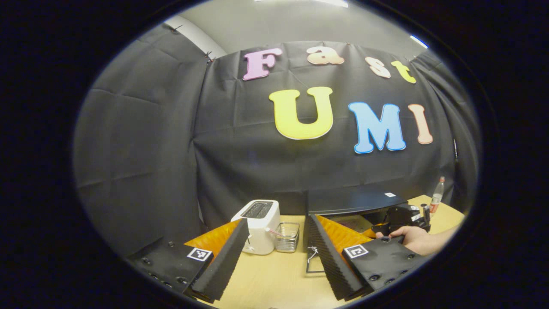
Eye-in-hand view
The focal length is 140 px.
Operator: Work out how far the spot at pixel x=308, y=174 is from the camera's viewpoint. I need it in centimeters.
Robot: 66.7cm.
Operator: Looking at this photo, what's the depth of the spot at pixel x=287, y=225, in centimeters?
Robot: Roughly 48.8cm from the viewpoint.
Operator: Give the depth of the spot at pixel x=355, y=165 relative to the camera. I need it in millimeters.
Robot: 615mm.
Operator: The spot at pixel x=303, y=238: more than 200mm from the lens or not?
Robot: Yes.
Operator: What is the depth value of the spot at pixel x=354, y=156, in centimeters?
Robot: Roughly 61.8cm.
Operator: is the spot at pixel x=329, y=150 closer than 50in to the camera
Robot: Yes.
